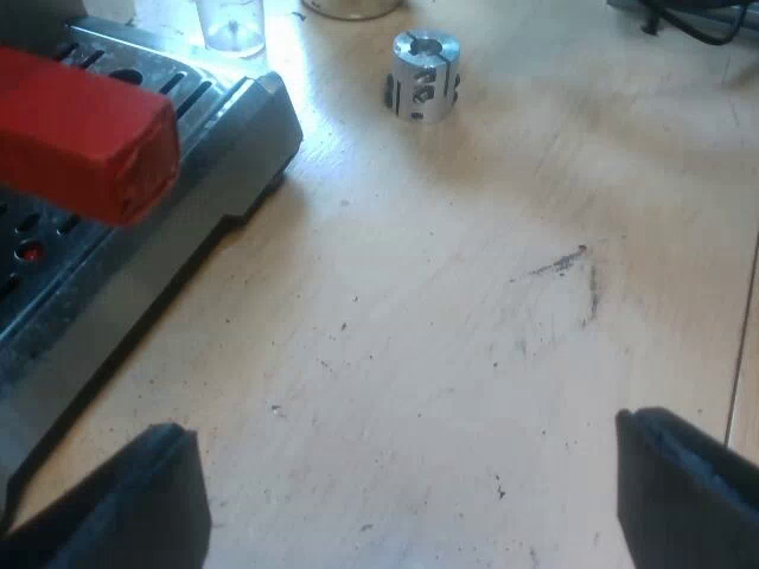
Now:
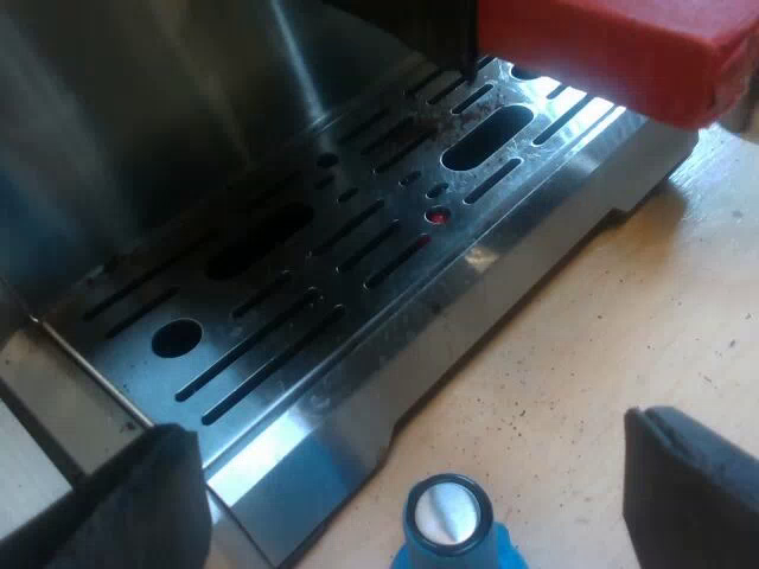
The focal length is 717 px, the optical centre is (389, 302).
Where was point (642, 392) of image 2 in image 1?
[268, 389]
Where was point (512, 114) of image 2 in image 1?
hidden
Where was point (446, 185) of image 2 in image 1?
[38, 215]
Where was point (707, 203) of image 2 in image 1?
[319, 195]
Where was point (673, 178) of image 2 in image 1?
[287, 173]
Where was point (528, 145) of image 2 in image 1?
hidden
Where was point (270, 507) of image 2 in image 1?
out of view
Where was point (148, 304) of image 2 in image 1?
out of view
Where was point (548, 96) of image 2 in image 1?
hidden
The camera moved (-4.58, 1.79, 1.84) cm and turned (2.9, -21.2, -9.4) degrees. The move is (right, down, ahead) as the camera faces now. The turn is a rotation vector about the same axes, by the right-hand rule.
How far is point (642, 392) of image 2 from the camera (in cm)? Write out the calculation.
In image 1: (268, 389)
Lens distortion: small
With the camera's turn undone = (268, 389) rotated by (-2.9, 21.2, 9.4) degrees = (519, 428)
Disparity in x = 519 - 642 = -123 px
Pixels from centre = 519 - 389 = 130 px
Depth = (focal length * move right - pixels from centre * move ahead) / disparity = (717 * (-4.58) - 130 * 1.84) / (-123) = (-3283.86 - 239.2) / (-123) = -3523.06 / (-123) = 28.6 cm
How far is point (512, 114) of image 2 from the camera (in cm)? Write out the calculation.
In image 1: hidden, so can't triangulate
Depth ~ 34.4 cm
